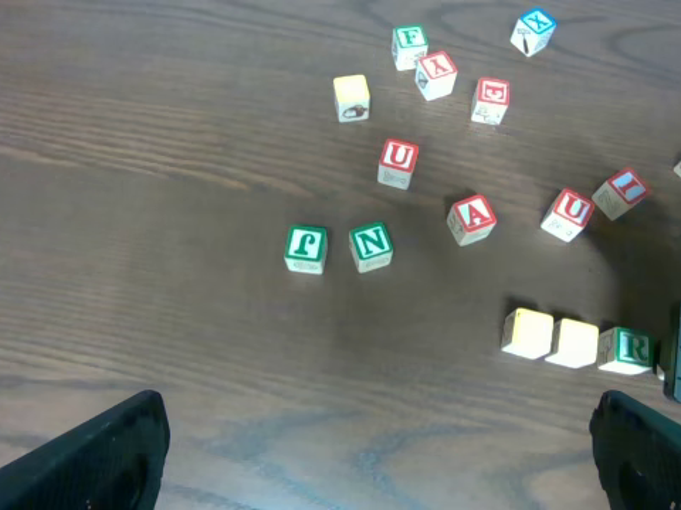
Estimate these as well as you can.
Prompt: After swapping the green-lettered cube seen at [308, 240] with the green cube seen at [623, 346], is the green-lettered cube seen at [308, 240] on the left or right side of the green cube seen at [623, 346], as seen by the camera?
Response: Right

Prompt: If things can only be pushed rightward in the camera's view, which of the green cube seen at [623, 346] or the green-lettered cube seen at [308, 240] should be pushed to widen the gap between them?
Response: The green cube

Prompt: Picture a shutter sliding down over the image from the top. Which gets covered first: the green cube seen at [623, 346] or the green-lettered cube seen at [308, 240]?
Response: The green-lettered cube

